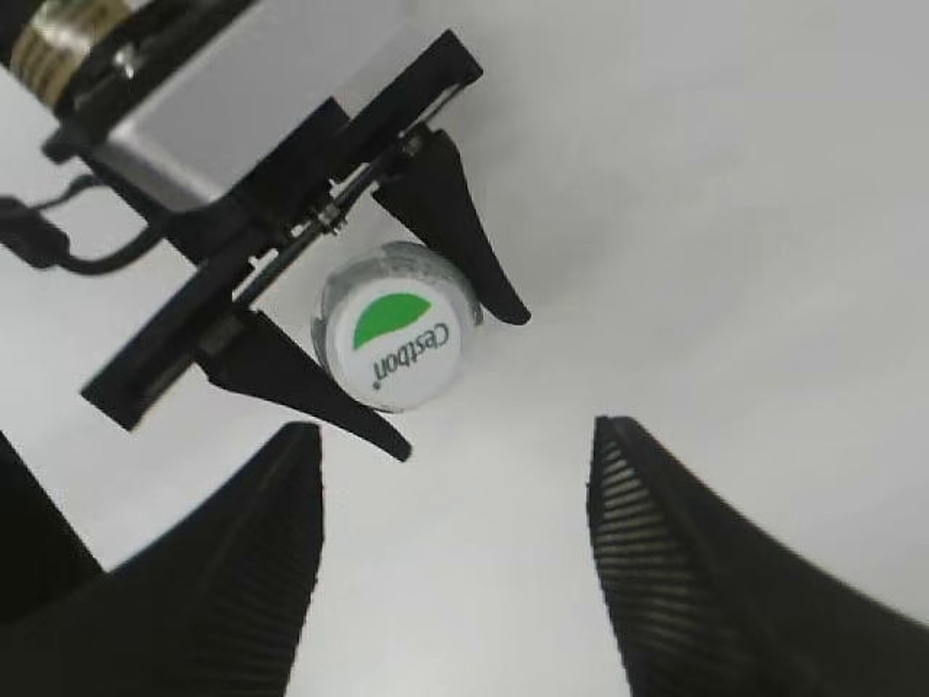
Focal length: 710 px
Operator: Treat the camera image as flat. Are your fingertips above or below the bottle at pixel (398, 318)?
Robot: below
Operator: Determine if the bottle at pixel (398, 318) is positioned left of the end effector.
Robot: yes
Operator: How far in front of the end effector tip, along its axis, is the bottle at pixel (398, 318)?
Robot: about 5.4 centimeters
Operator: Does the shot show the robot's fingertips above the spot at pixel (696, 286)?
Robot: no
